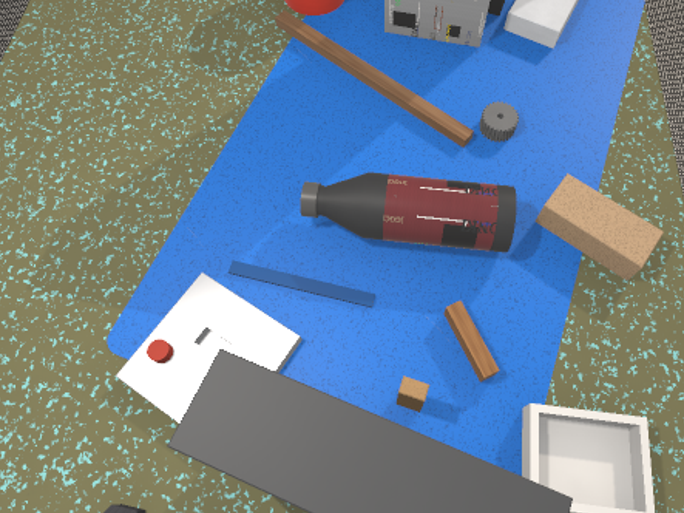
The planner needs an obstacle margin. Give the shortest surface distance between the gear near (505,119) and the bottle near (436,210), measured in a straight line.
2.7 inches.
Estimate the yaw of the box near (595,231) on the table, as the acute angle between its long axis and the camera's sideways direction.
40°.
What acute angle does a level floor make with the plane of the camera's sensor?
23°.
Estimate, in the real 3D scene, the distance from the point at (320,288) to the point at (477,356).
5.6 inches.
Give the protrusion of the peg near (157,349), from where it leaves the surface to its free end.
0.4 inches.
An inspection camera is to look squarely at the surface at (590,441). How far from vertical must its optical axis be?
0°.
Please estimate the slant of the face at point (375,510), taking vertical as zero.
90°.
